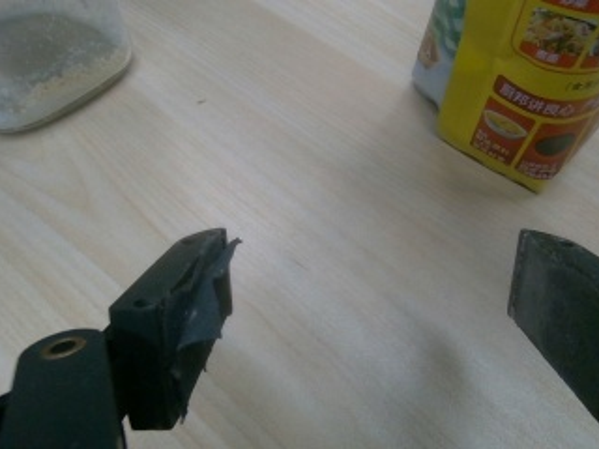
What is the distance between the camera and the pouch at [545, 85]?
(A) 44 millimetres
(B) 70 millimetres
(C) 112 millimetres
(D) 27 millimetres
C
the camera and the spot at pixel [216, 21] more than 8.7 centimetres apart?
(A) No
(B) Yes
B
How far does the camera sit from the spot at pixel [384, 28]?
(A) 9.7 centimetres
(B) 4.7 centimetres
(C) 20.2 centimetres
C
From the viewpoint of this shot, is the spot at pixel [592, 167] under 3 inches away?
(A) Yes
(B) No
B
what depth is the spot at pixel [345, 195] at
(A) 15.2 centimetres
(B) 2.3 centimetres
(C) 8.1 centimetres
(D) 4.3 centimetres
A
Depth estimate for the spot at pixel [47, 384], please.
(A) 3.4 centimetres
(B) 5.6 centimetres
B
